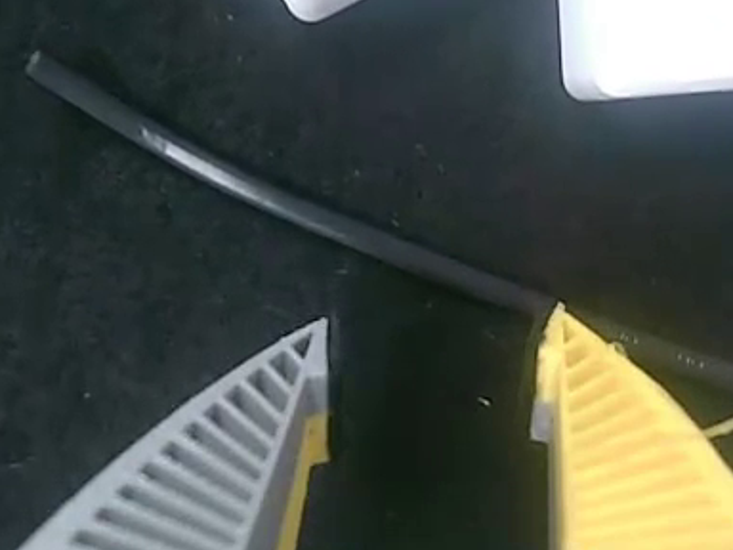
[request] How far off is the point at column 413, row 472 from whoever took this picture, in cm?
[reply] Approximately 14.4 centimeters
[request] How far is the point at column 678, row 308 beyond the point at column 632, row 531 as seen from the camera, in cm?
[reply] Approximately 4.7 centimeters
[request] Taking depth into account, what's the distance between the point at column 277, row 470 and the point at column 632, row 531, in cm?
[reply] Approximately 4.0 centimeters
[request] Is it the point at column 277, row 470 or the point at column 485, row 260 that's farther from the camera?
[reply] The point at column 485, row 260
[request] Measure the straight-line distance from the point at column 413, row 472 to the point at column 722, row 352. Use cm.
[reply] Approximately 5.6 centimeters
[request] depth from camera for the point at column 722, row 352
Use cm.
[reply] Approximately 14.4 centimeters
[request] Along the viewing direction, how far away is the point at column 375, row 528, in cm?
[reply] Approximately 14.4 centimeters
